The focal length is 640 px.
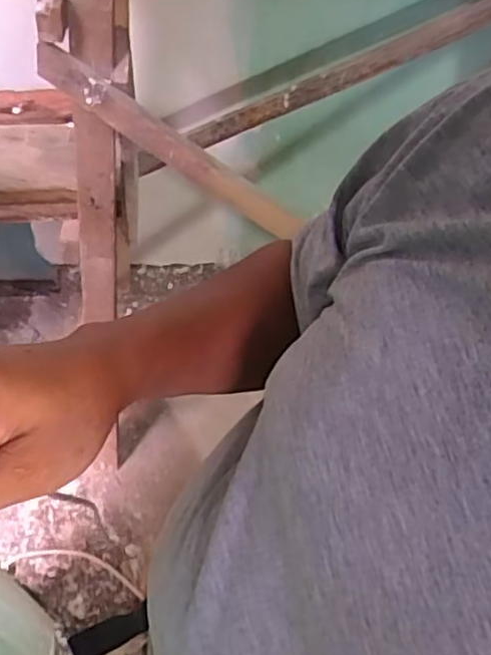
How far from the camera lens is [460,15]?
110.4 centimetres

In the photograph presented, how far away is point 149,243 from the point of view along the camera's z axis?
1723mm

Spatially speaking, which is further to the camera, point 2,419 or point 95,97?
point 95,97

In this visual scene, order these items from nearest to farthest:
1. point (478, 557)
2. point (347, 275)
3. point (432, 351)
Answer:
point (478, 557)
point (432, 351)
point (347, 275)

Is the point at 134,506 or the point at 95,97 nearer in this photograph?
the point at 95,97

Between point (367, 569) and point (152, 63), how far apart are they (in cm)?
129.8

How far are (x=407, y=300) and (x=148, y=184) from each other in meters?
1.398

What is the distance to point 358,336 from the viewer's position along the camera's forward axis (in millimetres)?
295

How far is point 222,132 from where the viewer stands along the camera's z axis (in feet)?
4.188

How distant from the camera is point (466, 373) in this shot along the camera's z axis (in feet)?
0.803

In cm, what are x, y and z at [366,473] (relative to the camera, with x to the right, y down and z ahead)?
(4.9, 5.9, 27.0)

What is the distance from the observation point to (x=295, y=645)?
313 mm

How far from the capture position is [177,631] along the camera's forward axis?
15.09 inches

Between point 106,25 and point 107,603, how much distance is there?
112.8 cm

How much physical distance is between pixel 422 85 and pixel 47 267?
1140 millimetres

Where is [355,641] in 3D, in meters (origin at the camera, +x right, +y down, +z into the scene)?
(0.042, 0.120, 0.261)

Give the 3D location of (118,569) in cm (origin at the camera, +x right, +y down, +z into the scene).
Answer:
(-27.0, 50.9, 140.1)

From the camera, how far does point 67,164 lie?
101.9 centimetres

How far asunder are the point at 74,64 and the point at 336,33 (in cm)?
69.0

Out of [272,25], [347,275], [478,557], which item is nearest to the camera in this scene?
[478,557]

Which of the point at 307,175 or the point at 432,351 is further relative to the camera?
the point at 307,175

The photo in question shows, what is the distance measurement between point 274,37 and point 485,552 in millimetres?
1219

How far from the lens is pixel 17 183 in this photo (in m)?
0.993
